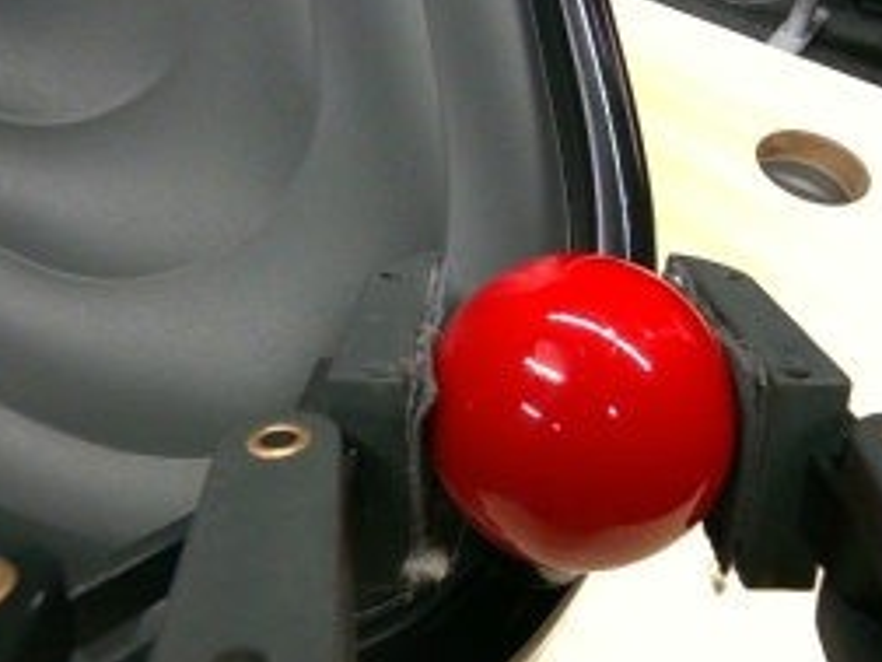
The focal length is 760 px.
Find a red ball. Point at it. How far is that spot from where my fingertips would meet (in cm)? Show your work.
Where the fingertips would meet: pixel (545, 331), depth: about 11.2 cm
Red ball: pixel (582, 422), depth: about 7.8 cm
Ahead = object depth - fingertip depth = 7.8 - 11.2 = -3.4 cm
Right of the fingertips: about 0.1 cm
Down from the fingertips: about 0.7 cm
Total distance = sqrt(ahead^2 + right^2 + down^2) = sqrt((-3.4)^2 + 0.1^2 + 0.7^2) = 3.5 cm
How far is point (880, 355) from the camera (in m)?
0.267
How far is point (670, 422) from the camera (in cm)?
7.9
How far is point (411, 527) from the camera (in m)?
0.079
